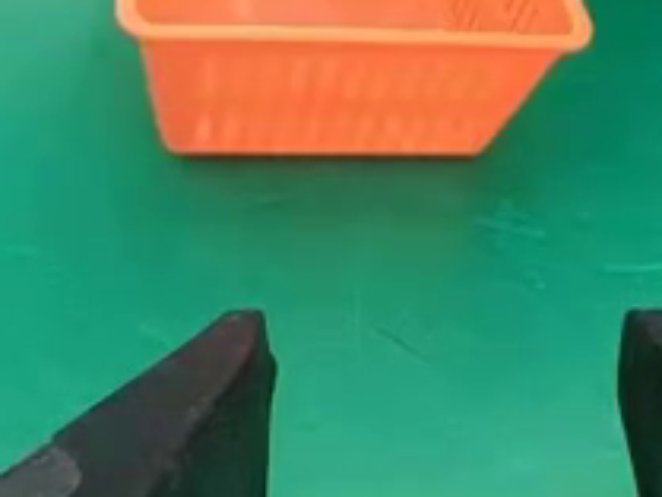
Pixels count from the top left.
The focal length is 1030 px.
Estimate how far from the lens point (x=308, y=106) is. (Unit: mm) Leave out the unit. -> 266
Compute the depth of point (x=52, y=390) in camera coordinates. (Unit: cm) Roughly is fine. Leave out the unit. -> 24
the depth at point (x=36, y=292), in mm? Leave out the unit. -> 253
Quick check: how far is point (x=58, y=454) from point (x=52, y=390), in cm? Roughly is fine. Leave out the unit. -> 17
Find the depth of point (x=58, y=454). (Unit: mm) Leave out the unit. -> 75
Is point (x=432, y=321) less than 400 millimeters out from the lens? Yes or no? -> Yes.
